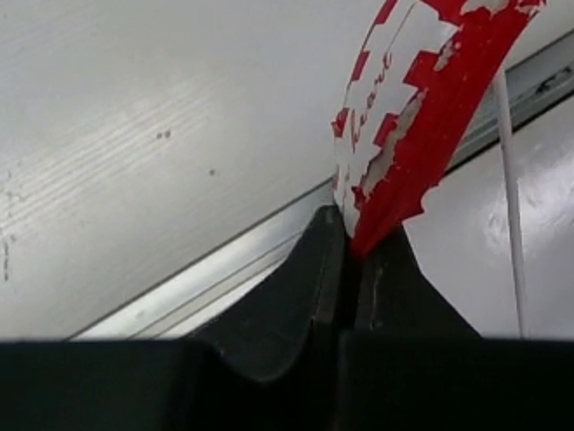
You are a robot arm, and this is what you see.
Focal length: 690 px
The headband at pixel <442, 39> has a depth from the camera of 10.1 centimeters.
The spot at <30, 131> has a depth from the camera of 46.7 centimeters.
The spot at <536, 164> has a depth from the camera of 49.1 centimeters.
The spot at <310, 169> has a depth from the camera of 48.4 centimeters.
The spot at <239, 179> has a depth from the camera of 48.0 centimeters.
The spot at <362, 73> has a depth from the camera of 11.9 centimeters.
